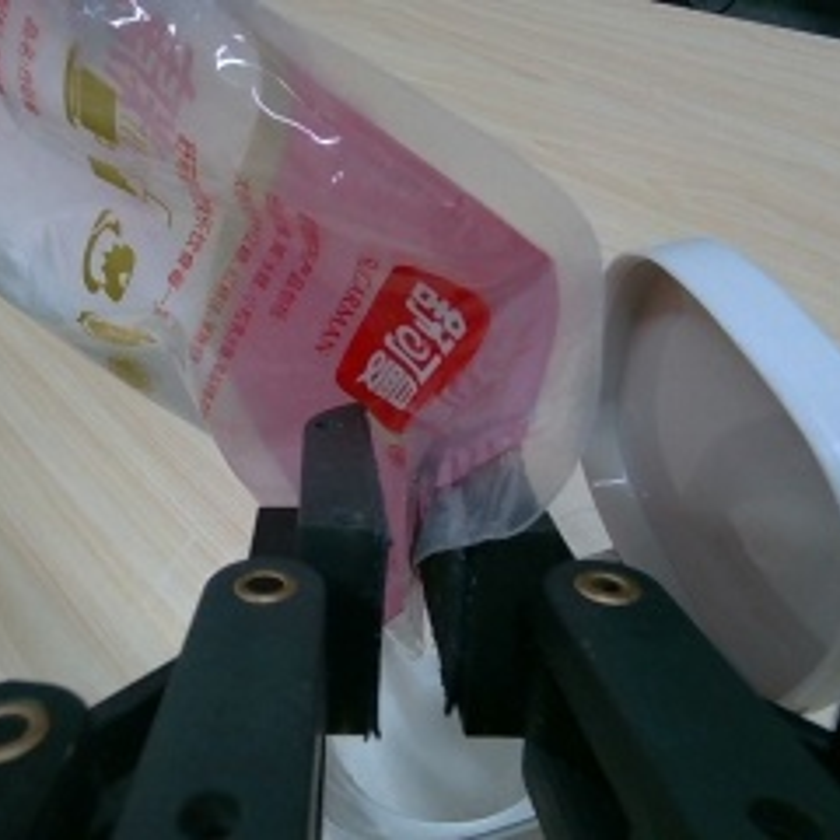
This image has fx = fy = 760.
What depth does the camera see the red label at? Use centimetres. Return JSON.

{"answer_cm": 9.6}

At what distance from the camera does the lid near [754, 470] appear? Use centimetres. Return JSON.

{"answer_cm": 11.7}

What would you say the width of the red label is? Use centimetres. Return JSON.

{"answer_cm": 1.4}

